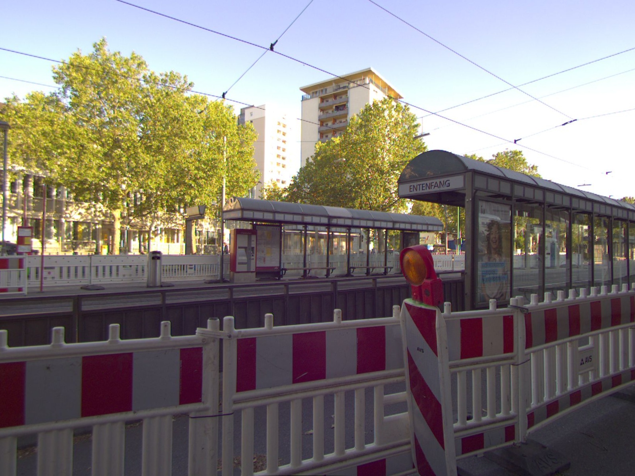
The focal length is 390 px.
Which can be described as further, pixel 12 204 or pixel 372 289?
pixel 12 204

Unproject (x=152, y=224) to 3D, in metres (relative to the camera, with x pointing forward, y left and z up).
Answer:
(41.99, 18.01, 1.44)

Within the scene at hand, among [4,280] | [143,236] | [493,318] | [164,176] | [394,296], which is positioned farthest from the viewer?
[143,236]

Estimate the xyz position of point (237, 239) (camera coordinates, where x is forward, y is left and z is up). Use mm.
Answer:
(14493, 3003, -52)

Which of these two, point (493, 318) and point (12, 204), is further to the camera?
point (12, 204)

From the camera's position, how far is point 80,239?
38.5 m

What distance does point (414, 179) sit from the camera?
7.66 metres

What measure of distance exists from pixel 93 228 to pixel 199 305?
36890 millimetres

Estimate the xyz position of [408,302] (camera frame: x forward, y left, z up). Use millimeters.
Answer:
(5842, -1343, -918)

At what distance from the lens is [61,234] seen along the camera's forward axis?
3658 cm

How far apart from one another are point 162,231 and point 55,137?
2190 cm

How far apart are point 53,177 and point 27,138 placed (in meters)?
4.60

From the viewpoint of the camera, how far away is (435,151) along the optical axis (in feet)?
24.1

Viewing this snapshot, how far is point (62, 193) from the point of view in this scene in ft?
120

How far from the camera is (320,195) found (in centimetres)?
5844

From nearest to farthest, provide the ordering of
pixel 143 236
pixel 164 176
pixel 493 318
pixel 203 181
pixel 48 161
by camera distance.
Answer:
pixel 493 318
pixel 48 161
pixel 203 181
pixel 164 176
pixel 143 236

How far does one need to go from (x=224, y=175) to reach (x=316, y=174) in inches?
778

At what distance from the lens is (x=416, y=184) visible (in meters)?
7.61

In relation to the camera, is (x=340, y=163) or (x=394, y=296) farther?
(x=340, y=163)

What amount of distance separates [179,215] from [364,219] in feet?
125

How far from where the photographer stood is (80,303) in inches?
371

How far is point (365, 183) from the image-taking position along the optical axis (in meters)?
43.2

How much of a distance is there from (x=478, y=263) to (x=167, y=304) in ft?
22.7
